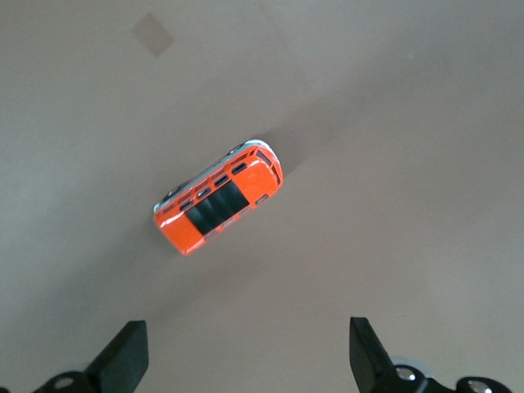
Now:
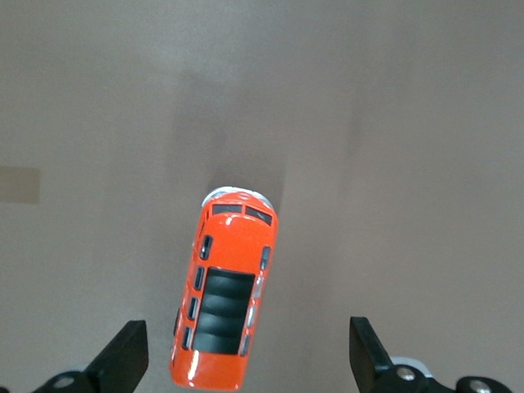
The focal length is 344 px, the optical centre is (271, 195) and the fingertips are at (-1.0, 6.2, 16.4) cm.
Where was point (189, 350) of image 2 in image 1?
[181, 210]
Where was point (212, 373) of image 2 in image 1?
[181, 233]
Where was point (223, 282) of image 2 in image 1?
[232, 194]
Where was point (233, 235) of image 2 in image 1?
[256, 174]
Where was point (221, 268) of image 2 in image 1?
[237, 186]
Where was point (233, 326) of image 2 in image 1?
[216, 219]
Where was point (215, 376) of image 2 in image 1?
[180, 235]
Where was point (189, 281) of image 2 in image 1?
[213, 176]
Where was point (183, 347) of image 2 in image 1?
[179, 207]
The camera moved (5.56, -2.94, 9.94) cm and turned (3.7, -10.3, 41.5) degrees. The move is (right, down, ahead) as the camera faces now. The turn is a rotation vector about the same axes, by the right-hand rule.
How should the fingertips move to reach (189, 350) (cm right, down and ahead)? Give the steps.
In image 1: (181, 210)
Lens distortion: small
Corrected for the turn = (181, 210) rotated by (-3.7, 10.3, -41.5) degrees = (278, 264)
Parallax in x = 278 − 189 = 89 px
Pixels from centre = 278 − 271 = 7 px
Depth = (focal length × move right − pixels from centre × move ahead) ÷ parallax = (344 × 5.56 − 7 × 9.94) ÷ 89 = (1912.64 − 69.58) ÷ 89 = 1843.06 ÷ 89 = 20.7 cm
Right of the camera = (x − centre x) × depth ÷ focal length = (189 − 271) × 20.7 ÷ 344 = -4.9 cm
Down from the camera = (y − centre y) × depth ÷ focal length = (350 − 195) × 20.7 ÷ 344 = 9.3 cm
Offset = (right, down, depth) − fingertips = (-4.9, 9.3, 20.7) − (-1.0, 6.2, 16.4) = (-3.9, 3.1, 4.3) cm
Between the fingers? no
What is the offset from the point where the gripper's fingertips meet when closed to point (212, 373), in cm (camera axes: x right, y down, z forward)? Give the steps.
In image 1: (181, 233)
Lens distortion: small
Corrected for the turn = (181, 233) rotated by (-3.7, 10.3, -41.5) degrees = (293, 281)
Parallax in y = 281 − 373 = -92 px
Pixels from centre = 281 − 195 = 86 px
Depth = (focal length × move down − pixels from centre × move ahead) ÷ parallax = (344 × (-2.94) − 86 × 9.94) ÷ (-92) = (-1011.36 − 854.84) ÷ (-92) = -1866.2 ÷ (-92) = 20.3 cm
Right of the camera = (x − centre x) × depth ÷ focal length = (212 − 271) × 20.3 ÷ 344 = -3.5 cm
Down from the camera = (y − centre y) × depth ÷ focal length = (373 − 195) × 20.3 ÷ 344 = 10.5 cm
Offset = (right, down, depth) − fingertips = (-3.5, 10.5, 20.3) − (-1.0, 6.2, 16.4) = (-2.5, 4.3, 3.9) cm
Between the fingers? no
